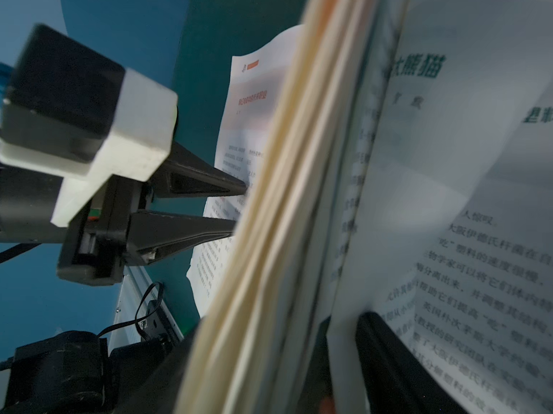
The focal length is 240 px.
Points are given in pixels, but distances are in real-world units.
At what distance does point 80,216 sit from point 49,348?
22.1 cm

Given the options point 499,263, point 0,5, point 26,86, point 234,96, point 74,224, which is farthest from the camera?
point 0,5

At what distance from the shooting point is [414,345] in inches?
4.88

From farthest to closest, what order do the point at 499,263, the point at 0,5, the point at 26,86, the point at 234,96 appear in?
1. the point at 0,5
2. the point at 234,96
3. the point at 499,263
4. the point at 26,86

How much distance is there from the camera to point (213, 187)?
0.183 metres

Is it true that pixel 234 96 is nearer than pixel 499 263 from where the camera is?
No

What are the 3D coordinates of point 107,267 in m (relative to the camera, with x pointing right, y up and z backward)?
(-0.096, -0.031, -0.141)

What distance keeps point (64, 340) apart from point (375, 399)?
0.333 meters

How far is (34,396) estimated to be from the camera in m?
0.225

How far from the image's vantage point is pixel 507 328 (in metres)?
0.100

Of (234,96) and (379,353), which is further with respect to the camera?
(234,96)

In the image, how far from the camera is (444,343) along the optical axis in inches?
4.55

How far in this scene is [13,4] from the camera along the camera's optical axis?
0.368 m

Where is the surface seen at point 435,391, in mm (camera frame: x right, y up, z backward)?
(40, -43, -60)

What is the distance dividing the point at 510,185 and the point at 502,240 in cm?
2.2

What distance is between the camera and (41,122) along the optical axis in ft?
0.251

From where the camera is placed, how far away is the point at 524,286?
97 mm

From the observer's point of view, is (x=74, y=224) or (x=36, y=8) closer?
(x=74, y=224)

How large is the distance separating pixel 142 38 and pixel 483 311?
2.044 feet

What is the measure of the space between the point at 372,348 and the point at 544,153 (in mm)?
101

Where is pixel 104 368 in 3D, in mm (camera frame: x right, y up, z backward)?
(-186, -162, -272)

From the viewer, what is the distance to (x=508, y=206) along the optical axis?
0.331 ft

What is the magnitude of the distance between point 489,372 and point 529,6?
0.466 ft
